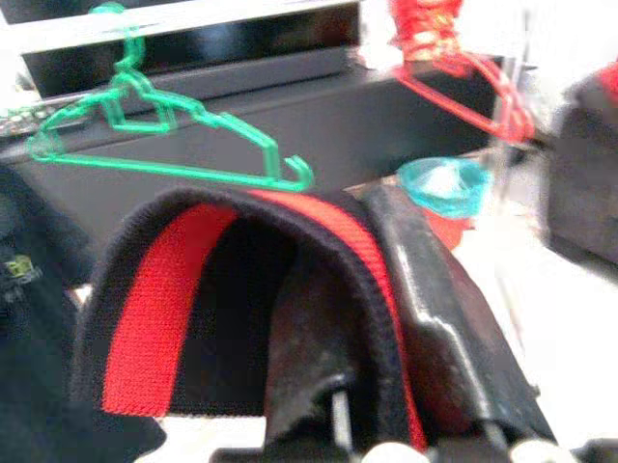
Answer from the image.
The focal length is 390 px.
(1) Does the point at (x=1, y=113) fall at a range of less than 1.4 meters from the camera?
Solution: Yes.
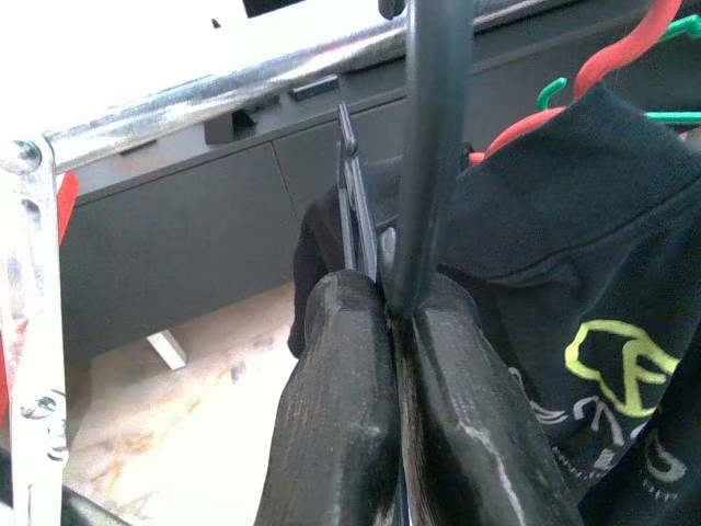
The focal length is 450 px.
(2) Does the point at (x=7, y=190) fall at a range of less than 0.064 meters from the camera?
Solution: No.
